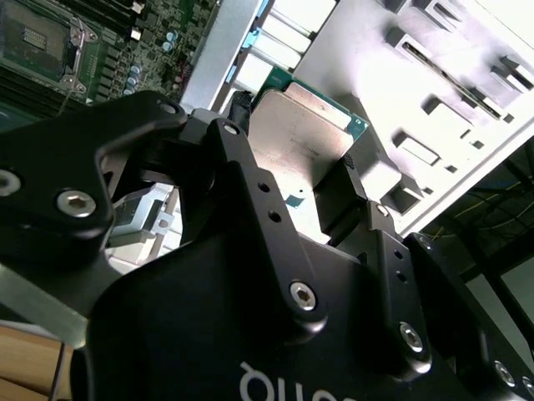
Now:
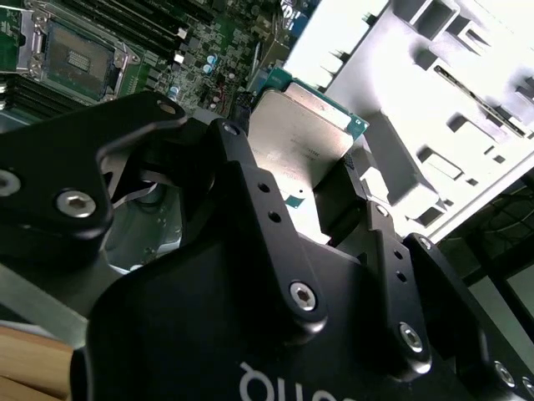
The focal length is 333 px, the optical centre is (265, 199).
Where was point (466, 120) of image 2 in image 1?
[441, 102]
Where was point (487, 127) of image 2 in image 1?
[463, 110]
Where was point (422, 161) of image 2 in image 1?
[397, 146]
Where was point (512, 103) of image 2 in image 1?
[487, 83]
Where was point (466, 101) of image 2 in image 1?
[438, 80]
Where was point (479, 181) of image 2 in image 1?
[458, 168]
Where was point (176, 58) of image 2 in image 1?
[133, 35]
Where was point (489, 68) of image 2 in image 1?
[462, 47]
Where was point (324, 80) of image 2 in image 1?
[293, 61]
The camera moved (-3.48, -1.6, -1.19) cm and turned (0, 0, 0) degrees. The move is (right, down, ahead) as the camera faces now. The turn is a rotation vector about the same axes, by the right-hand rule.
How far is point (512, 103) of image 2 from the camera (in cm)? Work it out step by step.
Match in image 1: (487, 83)
Lens distortion: small
With the camera's turn undone = (487, 83) rotated by (0, 0, 0) degrees = (487, 83)
Disparity in x = 487 - 512 = -25 px
Pixels from centre = 487 - 265 = 222 px
Depth = (focal length * move right - pixels from centre * move ahead) / disparity = (333 * (-3.48) - 222 * (-1.19)) / (-25) = (-1158.84 - (-264.18)) / (-25) = -894.66 / (-25) = 35.8 cm
